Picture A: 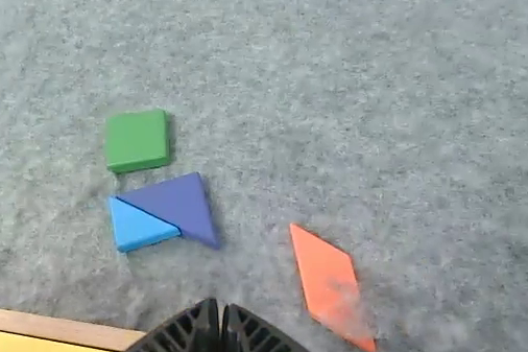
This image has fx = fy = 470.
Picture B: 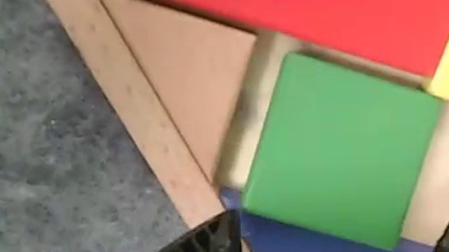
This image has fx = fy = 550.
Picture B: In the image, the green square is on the right.
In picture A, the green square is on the left.
